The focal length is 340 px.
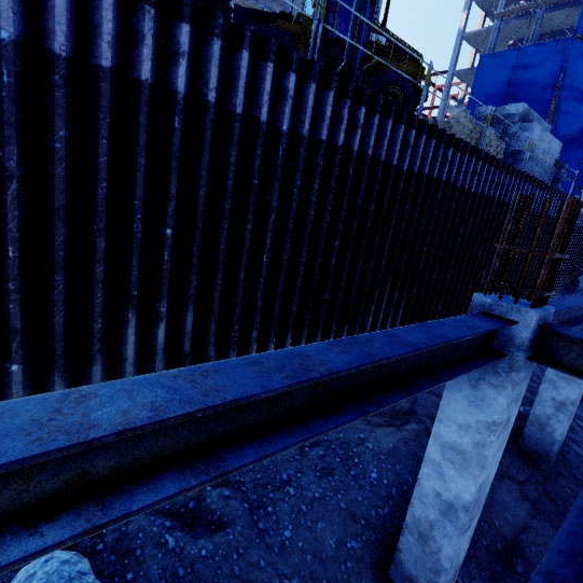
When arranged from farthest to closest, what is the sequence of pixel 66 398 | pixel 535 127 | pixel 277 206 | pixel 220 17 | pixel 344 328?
pixel 535 127 > pixel 344 328 > pixel 277 206 > pixel 220 17 > pixel 66 398

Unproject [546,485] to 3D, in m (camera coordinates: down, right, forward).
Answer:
(4.04, 5.29, 7.60)

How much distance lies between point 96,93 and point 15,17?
974 mm

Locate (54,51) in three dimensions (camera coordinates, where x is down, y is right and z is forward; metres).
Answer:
(-2.82, -2.79, 3.83)

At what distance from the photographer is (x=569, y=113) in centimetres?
3305

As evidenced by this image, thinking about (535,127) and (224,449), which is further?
(535,127)

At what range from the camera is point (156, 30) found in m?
4.51

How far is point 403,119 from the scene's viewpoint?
8.25 m

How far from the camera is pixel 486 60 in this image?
1498 inches

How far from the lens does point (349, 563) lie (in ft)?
15.8

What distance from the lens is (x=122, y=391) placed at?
4.29 ft

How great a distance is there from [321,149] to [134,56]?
3661mm

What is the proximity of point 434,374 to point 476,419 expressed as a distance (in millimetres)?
1586

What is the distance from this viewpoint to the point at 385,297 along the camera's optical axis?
10021mm

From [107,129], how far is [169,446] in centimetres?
452

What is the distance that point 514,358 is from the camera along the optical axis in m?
3.68

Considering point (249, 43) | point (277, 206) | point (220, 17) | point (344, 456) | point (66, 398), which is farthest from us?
point (277, 206)

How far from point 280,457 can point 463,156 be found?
9904 mm

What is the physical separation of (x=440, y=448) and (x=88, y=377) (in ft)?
16.6

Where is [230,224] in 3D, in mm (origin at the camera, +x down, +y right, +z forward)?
(-1204, -1123, 6131)

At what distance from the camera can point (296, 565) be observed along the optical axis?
4513 millimetres

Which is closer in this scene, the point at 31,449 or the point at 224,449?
the point at 31,449

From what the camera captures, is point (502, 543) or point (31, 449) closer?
point (31, 449)
